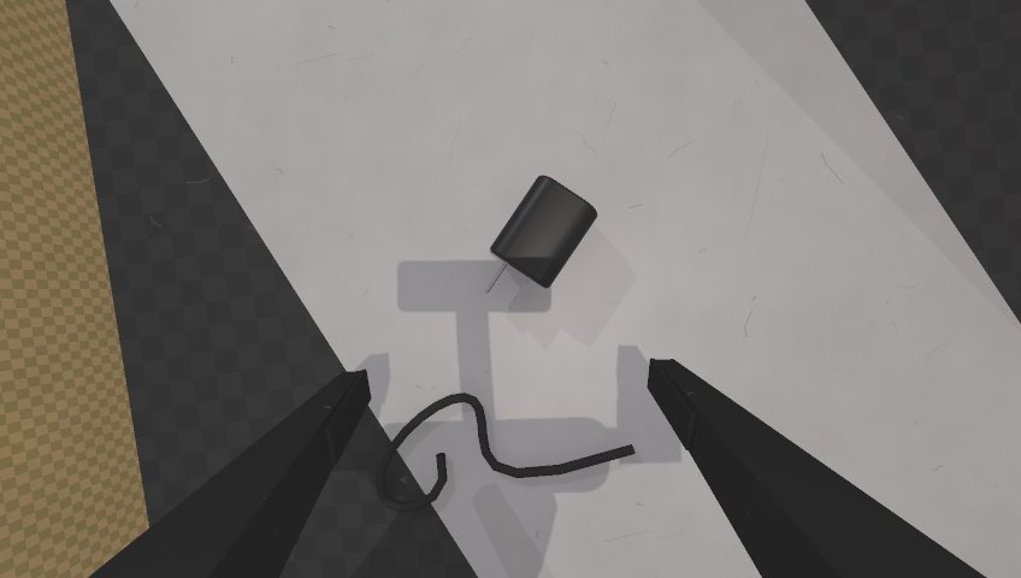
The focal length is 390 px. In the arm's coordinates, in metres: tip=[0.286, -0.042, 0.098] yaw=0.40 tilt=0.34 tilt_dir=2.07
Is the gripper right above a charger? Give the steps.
Charger: pixel (543, 233)
Going straight down, the gripper lands at: (511, 360)
Error right in the picture: about 0.016 m
Error up in the picture: about 0.057 m
Picture right, in the arm's axes = (cos(yaw), sin(yaw)) = (cos(0.40), sin(0.40)) = (0.921, 0.389)
Picture up, in the arm's axes = (-sin(yaw), cos(yaw)) = (-0.389, 0.921)
Move = error right * picture right + error up * picture up = 0.016 * (0.921, 0.389) + 0.057 * (-0.389, 0.921) = (-0.007, 0.059) m
Target = tip + move = (0.286, -0.042) + (-0.007, 0.059) = (0.279, 0.017) m
Length of the move = sqrt((-0.007)^2 + 0.059^2) = 0.059 m
Lined up (within 0.02 m)? 0.059 >= 0.02, so no
